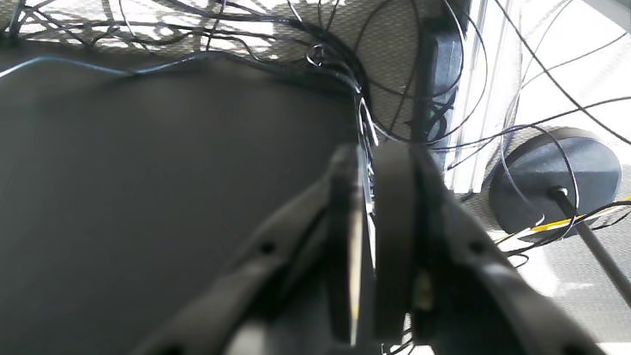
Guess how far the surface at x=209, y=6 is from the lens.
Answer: Roughly 636 mm.
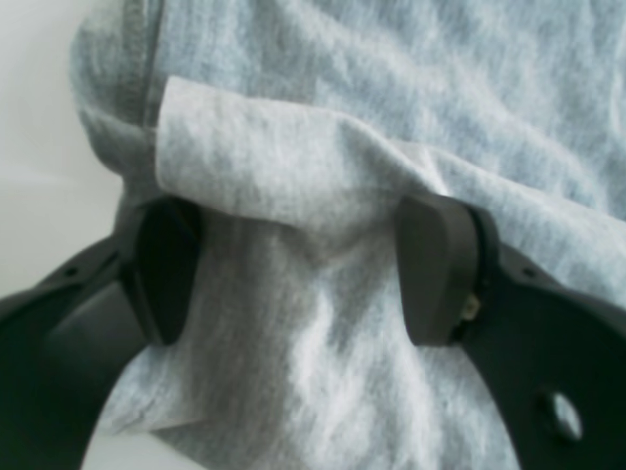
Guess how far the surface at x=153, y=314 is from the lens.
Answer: Roughly 82 mm.
